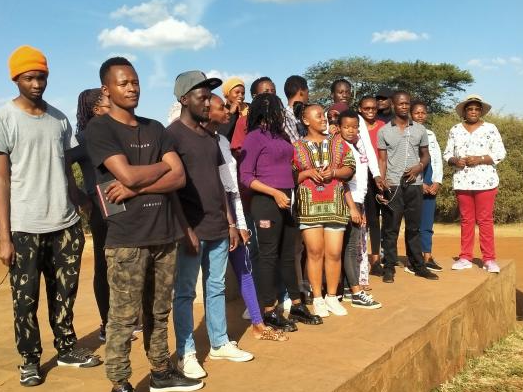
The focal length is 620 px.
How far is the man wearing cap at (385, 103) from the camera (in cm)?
639.5
